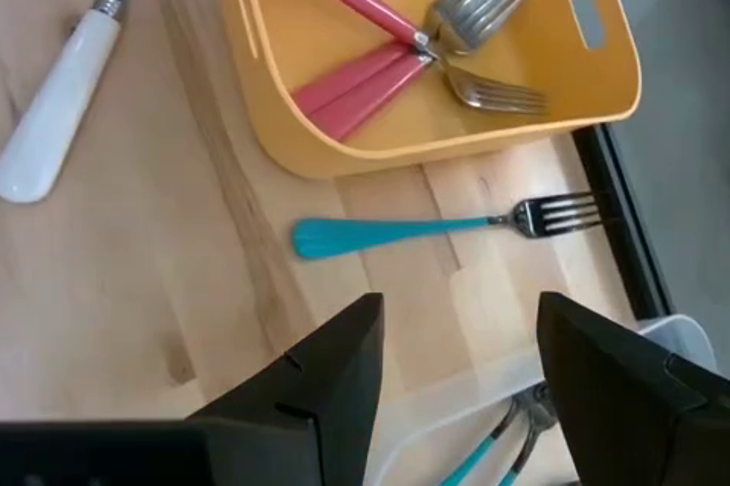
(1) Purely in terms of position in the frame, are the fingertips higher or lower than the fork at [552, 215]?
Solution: In the frame, the fingertips appear lower than the fork at [552, 215].
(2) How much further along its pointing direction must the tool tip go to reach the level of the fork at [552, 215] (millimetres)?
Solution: 209 millimetres from the fingertips.
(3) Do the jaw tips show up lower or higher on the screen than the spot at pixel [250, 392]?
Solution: In the image, the jaw tips appear higher than the spot at pixel [250, 392].
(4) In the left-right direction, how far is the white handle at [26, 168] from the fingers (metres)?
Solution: Estimate: 0.160 metres left.
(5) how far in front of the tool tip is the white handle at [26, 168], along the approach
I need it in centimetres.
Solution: Estimated 8.6 centimetres.
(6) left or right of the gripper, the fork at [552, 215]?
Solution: Pretty sure it's right.
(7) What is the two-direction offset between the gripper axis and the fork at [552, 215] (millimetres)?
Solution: The gripper should go 70 millimetres right and 45 millimetres down.
